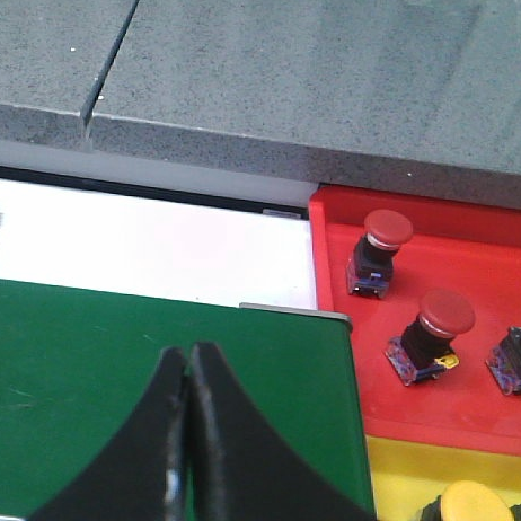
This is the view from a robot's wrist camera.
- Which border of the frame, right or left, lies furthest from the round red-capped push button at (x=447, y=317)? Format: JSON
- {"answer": "left"}
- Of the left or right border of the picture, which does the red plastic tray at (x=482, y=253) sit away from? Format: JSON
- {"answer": "left"}
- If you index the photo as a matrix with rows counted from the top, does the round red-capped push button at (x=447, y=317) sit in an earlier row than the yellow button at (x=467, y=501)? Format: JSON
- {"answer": "yes"}
